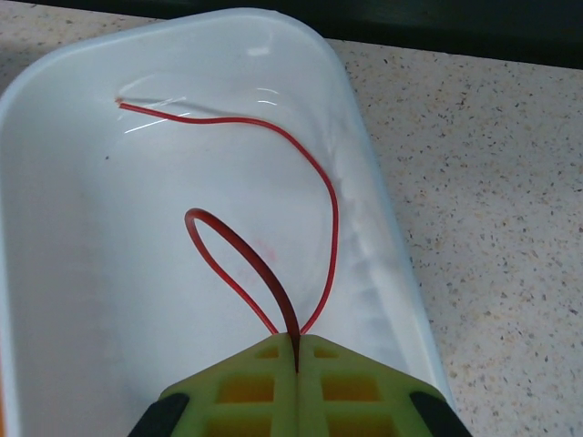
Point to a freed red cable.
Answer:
(334, 224)

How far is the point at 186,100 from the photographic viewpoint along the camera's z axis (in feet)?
0.689

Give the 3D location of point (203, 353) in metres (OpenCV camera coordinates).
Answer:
(-0.049, 0.072, 0.194)

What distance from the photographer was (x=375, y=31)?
23.9cm

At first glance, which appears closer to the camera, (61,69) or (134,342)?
(61,69)

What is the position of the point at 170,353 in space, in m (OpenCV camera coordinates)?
(-0.067, 0.072, 0.194)

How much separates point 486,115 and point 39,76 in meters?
0.253

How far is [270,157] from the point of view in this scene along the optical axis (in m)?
0.219

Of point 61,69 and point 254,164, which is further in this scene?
point 254,164

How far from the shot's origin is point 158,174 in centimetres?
21.5

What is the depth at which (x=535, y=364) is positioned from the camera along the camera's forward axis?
19.9 cm

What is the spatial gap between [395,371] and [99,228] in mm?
189

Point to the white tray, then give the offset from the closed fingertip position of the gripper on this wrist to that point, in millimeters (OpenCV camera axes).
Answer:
(55,273), offset (-116, -10, 77)

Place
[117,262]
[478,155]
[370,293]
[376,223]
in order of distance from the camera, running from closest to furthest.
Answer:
[376,223]
[370,293]
[117,262]
[478,155]

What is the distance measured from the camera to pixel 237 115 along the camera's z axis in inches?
8.72

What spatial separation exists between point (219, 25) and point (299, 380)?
0.542 ft

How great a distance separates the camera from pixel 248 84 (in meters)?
0.208

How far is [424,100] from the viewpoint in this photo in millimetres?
232

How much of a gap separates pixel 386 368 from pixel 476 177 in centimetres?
18.7
